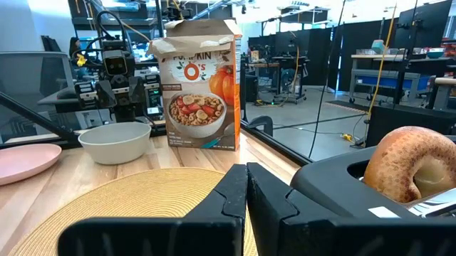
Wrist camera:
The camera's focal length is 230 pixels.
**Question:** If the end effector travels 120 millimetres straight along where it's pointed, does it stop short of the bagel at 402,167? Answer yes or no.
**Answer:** no

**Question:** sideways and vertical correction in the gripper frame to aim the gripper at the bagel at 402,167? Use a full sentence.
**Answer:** To line the gripper up with the bagel at 402,167 in its own frame, it should move 4.7 inches to the right and 1.1 inches down.

